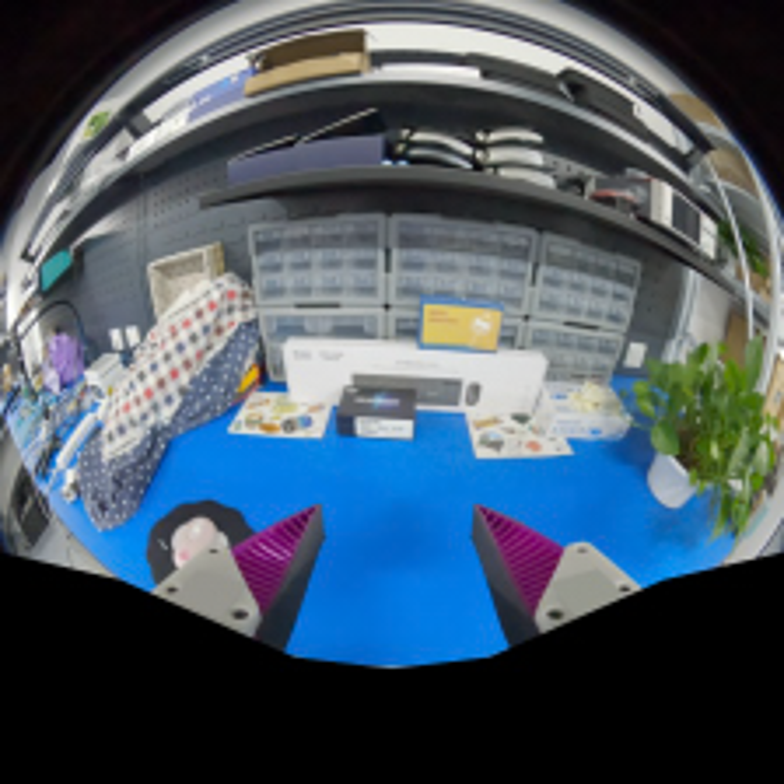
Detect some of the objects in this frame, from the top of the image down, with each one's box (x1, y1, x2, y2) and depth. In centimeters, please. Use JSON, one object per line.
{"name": "clear plastic drawer cabinet", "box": [248, 214, 385, 308], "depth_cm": 55.6}
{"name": "clear plastic drawer cabinet", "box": [388, 214, 539, 315], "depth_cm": 53.4}
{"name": "clear plastic drawer cabinet", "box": [532, 234, 640, 332], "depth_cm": 52.9}
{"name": "woven storage basket", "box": [147, 245, 224, 318], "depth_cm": 70.3}
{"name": "checkered cloth", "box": [102, 273, 256, 462], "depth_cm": 52.6}
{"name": "yellow box", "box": [420, 298, 504, 354], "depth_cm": 54.1}
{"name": "clear plastic drawer cabinet", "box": [259, 308, 385, 382], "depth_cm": 63.8}
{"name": "clear plastic drawer cabinet", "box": [522, 322, 626, 382], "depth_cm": 62.5}
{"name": "white keyboard box", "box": [284, 336, 546, 413], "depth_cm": 61.6}
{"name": "small black box", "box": [336, 385, 416, 441], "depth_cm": 56.1}
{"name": "sticker sheet", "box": [228, 392, 329, 438], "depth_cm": 62.3}
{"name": "sticker sheet", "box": [466, 413, 574, 458], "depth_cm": 58.2}

